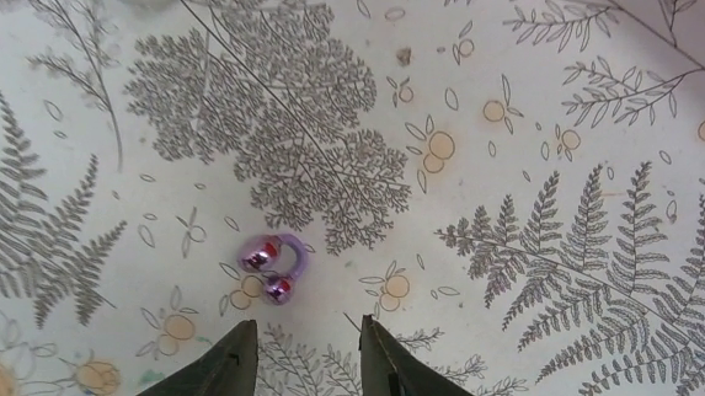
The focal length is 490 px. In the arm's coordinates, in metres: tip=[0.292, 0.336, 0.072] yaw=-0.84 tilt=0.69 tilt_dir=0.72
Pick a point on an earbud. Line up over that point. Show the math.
Earbud: at (258, 253)
Spot straight below the gripper: (309, 289)
Gap right in the image ≈ -0.021 m
Gap up in the image ≈ 0.016 m
Image right, in the arm's axes = (cos(yaw), sin(yaw)) = (cos(-0.84), sin(-0.84)) = (0.667, -0.745)
Image up, in the arm's axes = (-sin(yaw), cos(yaw)) = (0.745, 0.667)
Move = gap right × image right + gap up × image up = -0.021 × (0.667, -0.745) + 0.016 × (0.745, 0.667) = (-0.002, 0.026) m
New position = tip + move = (0.292, 0.336) + (-0.002, 0.026) = (0.290, 0.362) m
Distance to move = √((-0.002)² + 0.026²) = 0.026 m
Already lined up (within 0.02 m)? 0.026 ≥ 0.02, so no
